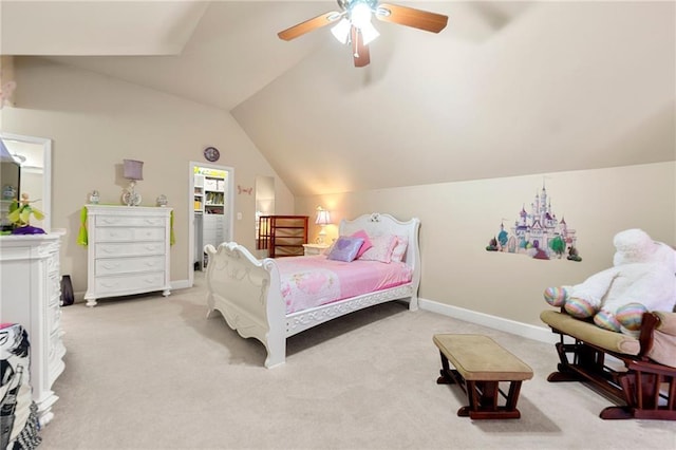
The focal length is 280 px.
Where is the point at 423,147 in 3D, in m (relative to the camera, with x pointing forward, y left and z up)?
(3.25, -1.00, 0.91)

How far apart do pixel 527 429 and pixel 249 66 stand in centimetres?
419

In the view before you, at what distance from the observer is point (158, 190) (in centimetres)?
421

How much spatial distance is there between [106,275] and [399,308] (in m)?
3.75

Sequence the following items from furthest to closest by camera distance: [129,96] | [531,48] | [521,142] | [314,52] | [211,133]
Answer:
[211,133]
[129,96]
[314,52]
[521,142]
[531,48]

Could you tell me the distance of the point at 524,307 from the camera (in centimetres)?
280

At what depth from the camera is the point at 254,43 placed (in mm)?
2957

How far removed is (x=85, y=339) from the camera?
252 centimetres

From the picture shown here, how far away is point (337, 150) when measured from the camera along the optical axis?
413 centimetres

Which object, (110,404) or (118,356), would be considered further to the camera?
(118,356)

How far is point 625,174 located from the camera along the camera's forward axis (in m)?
2.28

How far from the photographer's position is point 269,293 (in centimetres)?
211

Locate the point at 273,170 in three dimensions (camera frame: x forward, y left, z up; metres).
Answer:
(5.54, 1.30, 1.09)

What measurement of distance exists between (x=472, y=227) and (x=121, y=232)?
4.34 metres

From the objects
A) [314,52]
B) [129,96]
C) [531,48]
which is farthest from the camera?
[129,96]

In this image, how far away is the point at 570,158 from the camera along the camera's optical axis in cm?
247

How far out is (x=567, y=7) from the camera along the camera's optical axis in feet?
5.84

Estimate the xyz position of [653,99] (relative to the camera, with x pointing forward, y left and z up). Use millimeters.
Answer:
(1914, -2178, 865)

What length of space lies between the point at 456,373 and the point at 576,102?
2.24 metres

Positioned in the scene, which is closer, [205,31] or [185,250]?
[205,31]

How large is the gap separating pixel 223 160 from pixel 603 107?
192 inches

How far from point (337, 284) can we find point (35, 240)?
2.02m

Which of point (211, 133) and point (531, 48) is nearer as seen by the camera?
point (531, 48)
